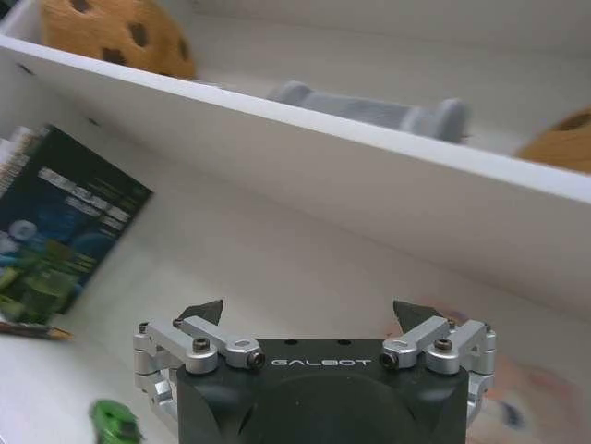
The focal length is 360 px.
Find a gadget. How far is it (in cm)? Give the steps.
Position in the image: (114, 421)
Opposite edges: (90, 421), (137, 421)
Size in the image = 137 − 90 = 47 px
True size ≈ 4.6 cm
Distance = focal length × true size ÷ size in the image = 360 × 4.6 ÷ 47 = 35.2 cm
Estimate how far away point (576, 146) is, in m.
0.356
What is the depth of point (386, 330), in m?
0.402
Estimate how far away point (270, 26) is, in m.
0.730
